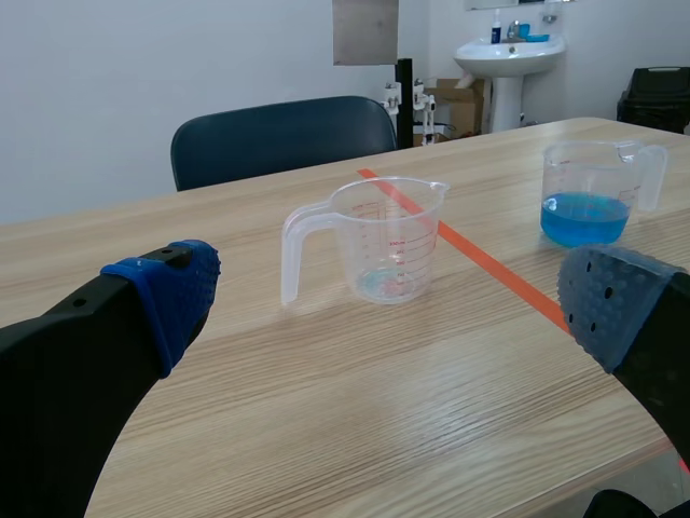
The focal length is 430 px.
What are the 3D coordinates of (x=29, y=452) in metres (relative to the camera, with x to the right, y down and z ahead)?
(-0.046, 0.027, 0.060)

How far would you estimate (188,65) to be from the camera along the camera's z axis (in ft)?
4.463

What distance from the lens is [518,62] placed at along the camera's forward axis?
201.4 centimetres

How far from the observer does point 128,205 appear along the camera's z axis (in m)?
0.622

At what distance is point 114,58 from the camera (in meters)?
1.273

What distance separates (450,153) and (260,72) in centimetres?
100.5

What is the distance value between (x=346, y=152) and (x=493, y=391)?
668mm

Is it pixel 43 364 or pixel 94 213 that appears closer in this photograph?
pixel 43 364

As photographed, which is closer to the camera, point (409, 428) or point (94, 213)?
point (409, 428)

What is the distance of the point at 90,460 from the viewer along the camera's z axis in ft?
0.232

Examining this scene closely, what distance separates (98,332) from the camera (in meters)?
0.072

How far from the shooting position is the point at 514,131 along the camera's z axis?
813mm

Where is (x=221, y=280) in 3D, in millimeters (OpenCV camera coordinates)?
(-126, 13, 421)

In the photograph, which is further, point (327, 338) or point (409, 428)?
point (327, 338)

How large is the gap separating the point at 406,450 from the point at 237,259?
0.285 meters

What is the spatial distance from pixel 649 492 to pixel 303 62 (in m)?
1.577

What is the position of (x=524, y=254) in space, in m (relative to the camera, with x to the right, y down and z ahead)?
(0.175, -0.013, 0.421)

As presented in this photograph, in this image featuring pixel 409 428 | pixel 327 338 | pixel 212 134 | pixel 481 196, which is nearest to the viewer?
pixel 409 428

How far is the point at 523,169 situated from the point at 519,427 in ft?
1.567

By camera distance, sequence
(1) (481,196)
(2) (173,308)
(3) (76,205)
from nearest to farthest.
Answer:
(2) (173,308)
(1) (481,196)
(3) (76,205)

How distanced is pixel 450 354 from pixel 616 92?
2.632 metres

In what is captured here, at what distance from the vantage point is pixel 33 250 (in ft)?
1.680

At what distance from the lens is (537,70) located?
2.079 m
